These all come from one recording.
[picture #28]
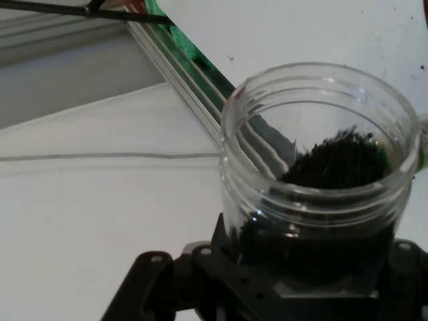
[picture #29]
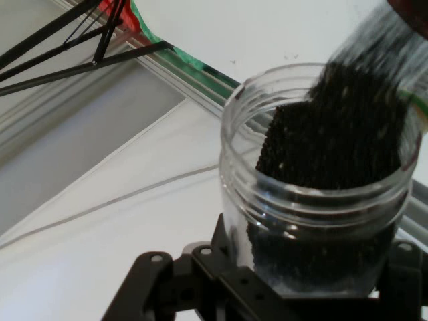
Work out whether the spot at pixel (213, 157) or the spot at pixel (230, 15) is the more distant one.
the spot at pixel (213, 157)
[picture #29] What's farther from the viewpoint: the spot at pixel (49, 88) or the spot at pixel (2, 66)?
the spot at pixel (49, 88)
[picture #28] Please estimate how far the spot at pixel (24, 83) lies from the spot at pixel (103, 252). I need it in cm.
approx. 50.8 cm
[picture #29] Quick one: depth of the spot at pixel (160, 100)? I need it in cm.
approx. 100.0 cm
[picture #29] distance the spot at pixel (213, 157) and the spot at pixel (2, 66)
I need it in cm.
approx. 46.1 cm
